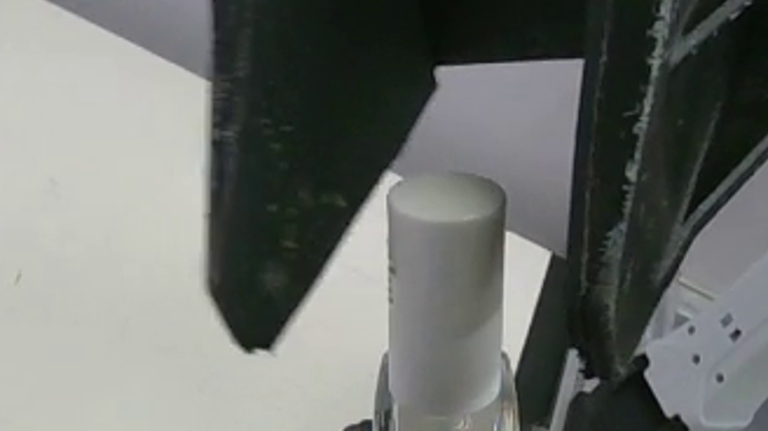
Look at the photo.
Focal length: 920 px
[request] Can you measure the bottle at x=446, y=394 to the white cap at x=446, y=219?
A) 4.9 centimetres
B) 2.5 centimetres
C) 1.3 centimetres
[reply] B
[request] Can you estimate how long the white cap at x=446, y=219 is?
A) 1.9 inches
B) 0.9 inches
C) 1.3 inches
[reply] C
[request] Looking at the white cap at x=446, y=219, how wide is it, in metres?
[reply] 0.015 metres.
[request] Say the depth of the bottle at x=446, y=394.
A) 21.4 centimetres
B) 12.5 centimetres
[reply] B
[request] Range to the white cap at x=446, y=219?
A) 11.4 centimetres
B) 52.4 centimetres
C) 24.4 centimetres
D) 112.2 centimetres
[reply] A
